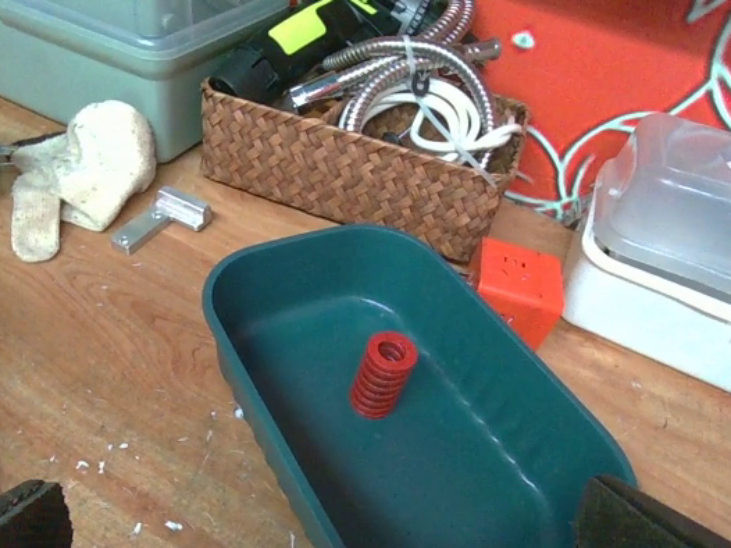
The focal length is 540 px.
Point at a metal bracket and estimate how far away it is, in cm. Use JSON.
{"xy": [174, 207], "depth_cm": 44.1}
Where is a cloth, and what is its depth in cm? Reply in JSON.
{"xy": [81, 174], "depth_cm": 41.9}
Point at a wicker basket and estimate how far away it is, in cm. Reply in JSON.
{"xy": [338, 174], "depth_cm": 43.7}
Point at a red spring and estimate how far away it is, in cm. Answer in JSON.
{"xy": [391, 355], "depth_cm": 32.6}
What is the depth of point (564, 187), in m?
0.557
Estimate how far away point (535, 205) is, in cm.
58.1
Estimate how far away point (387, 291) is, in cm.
39.9
